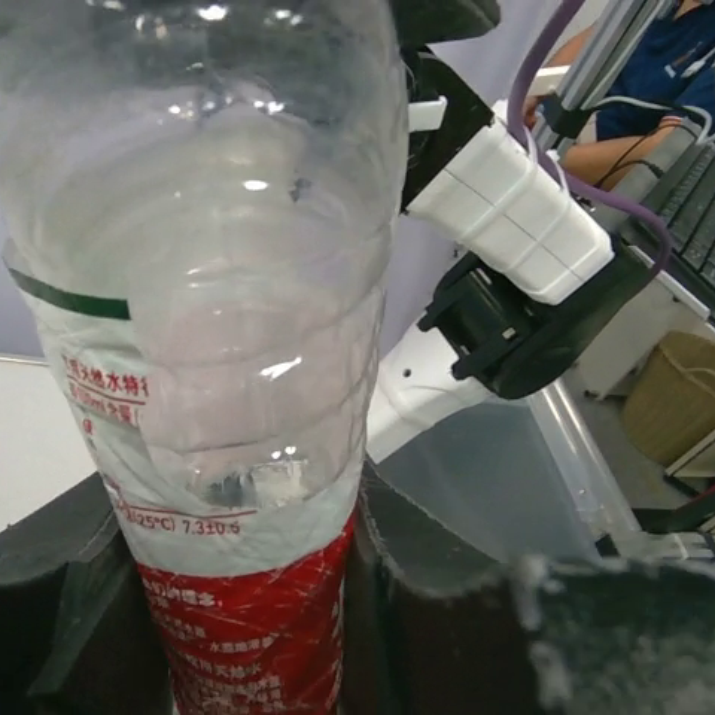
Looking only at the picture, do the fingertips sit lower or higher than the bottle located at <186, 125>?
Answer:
Lower.
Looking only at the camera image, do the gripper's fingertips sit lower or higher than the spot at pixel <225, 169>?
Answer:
Lower.
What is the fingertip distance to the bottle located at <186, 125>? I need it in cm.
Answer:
9.6 cm.
